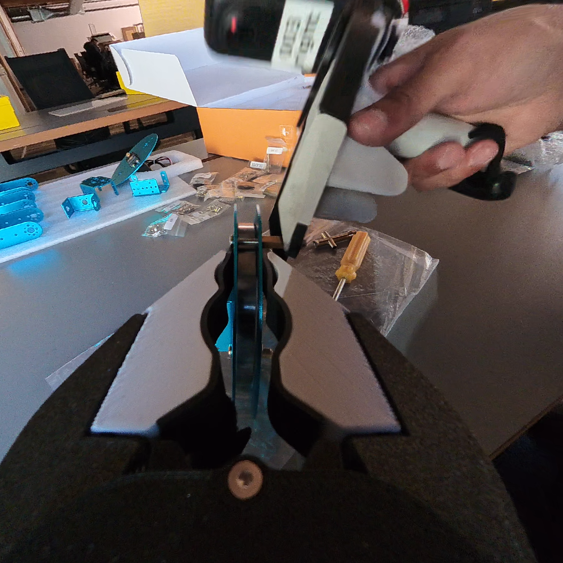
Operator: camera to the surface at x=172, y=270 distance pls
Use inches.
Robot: Approximately 12.5 in.
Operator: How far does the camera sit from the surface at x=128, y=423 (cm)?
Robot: 6.1 cm from the camera.
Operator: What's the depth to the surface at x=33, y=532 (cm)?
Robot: Maybe 4.2 cm.
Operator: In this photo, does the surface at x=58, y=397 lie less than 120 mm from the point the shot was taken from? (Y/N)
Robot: Y
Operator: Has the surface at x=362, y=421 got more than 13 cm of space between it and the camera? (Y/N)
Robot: N
